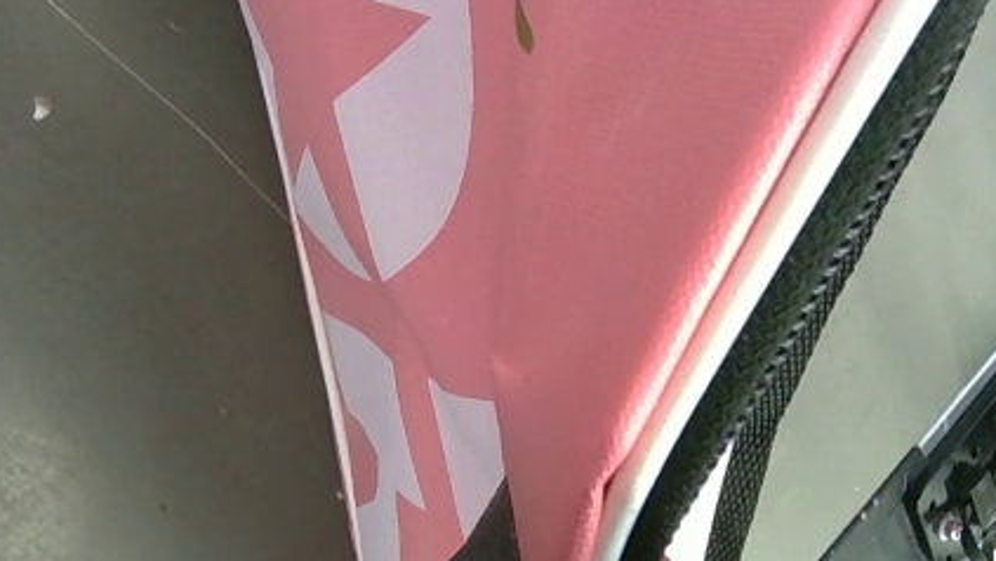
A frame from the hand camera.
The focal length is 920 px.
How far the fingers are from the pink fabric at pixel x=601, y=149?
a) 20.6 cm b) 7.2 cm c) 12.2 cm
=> b
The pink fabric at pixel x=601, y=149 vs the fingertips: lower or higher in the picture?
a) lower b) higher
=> b
